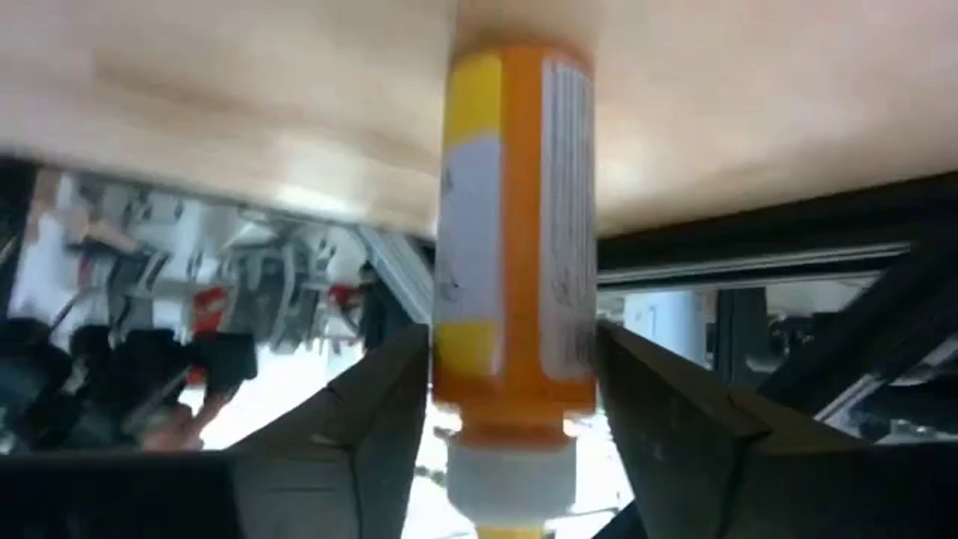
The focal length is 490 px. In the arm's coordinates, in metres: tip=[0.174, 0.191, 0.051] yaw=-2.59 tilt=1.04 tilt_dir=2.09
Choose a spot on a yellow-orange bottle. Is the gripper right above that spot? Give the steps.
Yellow-orange bottle: at (517, 225)
Where the gripper would land: (538, 86)
Offset right in the picture ≈ -0.004 m
Offset up in the picture ≈ 0.021 m, ignoring height (the point only appears below the landing spot because of the viewpoint)
Picture right, in the arm's axes = (cos(yaw), sin(yaw)) = (cos(-2.59), sin(-2.59)) = (-0.852, -0.524)
Picture up, in the arm's axes = (-sin(yaw), cos(yaw)) = (0.524, -0.852)
Move = offset right · picture right + offset up · picture up = -0.004 · (-0.852, -0.524) + 0.021 · (0.524, -0.852) = (0.014, -0.016) m
Target = tip + move = (0.174, 0.191) + (0.014, -0.016) = (0.188, 0.175) m
Length of the move = √(0.014² + (-0.016)²) = 0.021 m
Lined up (within 0.02 m)? 0.021 ≥ 0.02, so no
